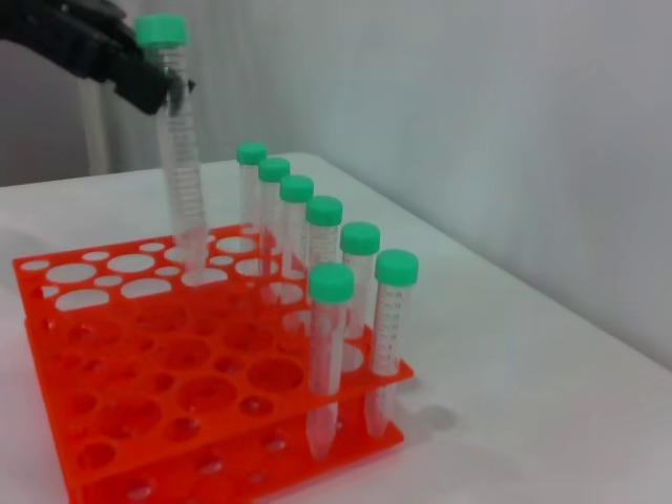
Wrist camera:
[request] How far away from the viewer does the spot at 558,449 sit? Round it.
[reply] Approx. 16 in
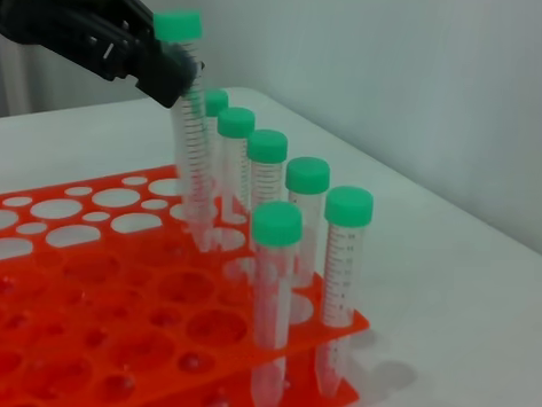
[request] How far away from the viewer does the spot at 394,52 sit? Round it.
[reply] Approx. 25 in
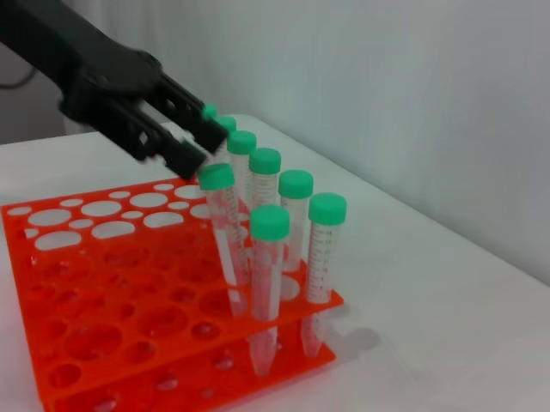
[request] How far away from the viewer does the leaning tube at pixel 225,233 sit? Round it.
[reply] Approx. 14 in
